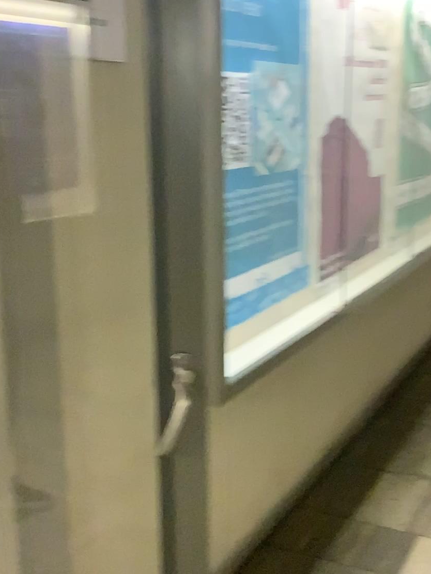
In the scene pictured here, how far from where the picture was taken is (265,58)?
8.06 ft

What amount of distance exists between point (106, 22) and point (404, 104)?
2707 mm

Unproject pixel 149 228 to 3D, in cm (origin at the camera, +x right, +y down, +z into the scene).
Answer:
(-11, -10, 140)

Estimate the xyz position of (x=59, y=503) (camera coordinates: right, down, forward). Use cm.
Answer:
(-34, 47, 180)

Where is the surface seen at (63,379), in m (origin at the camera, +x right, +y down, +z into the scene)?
(-0.31, 0.19, 1.71)

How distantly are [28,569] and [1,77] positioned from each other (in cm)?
102

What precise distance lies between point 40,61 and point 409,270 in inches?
124

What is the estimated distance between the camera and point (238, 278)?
2.40 metres

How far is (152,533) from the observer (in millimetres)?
2146

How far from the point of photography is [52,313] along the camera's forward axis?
1.67m

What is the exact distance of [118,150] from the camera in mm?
1359

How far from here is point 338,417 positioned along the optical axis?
3.48m

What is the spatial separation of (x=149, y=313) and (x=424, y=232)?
2.89m

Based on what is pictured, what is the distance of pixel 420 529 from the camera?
2.96 m

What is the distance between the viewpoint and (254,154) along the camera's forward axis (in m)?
2.43

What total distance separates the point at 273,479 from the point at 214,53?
187 cm

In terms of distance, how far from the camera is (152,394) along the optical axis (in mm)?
1546
